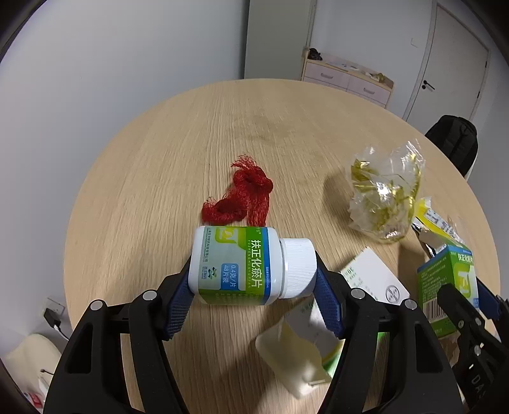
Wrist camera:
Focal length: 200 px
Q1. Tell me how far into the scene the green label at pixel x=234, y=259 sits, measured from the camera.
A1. 0.090m

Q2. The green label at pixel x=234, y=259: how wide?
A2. 0.033m

